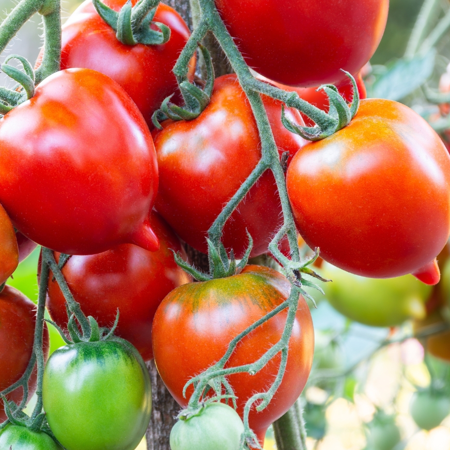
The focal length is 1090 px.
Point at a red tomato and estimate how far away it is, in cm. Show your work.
Location: (376, 192)
Edge pixels: (372, 98), (379, 277)
Apparent size = sqrt((379 - 372)**2 + (277 - 98)**2) = 179 px
Physical size ~ 6.4 cm
Distance = focal length * physical size / apparent size = 1090 * 6.4 / 179 = 39.0 cm
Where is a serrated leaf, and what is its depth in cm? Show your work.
Location: (404, 77)
Edge pixels: (370, 96), (434, 58)
Apparent size = sqrt((434 - 370)**2 + (96 - 58)**2) = 74 px
Physical size ~ 4.5 cm
Distance = focal length * physical size / apparent size = 1090 * 4.5 / 74 = 66.3 cm
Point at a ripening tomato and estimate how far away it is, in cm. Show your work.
Location: (74, 166)
Edge pixels: (37, 86), (114, 245)
Apparent size = sqrt((114 - 37)**2 + (245 - 86)**2) = 177 px
Physical size ~ 6.4 cm
Distance = focal length * physical size / apparent size = 1090 * 6.4 / 177 = 39.4 cm
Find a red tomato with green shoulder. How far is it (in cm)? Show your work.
Location: (215, 327)
Edge pixels: (157, 311), (310, 366)
Apparent size = sqrt((310 - 157)**2 + (366 - 311)**2) = 163 px
Physical size ~ 5.9 cm
Distance = focal length * physical size / apparent size = 1090 * 5.9 / 163 = 39.5 cm
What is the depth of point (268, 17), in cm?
42.3
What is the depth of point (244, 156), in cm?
41.5
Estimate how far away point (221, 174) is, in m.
0.41
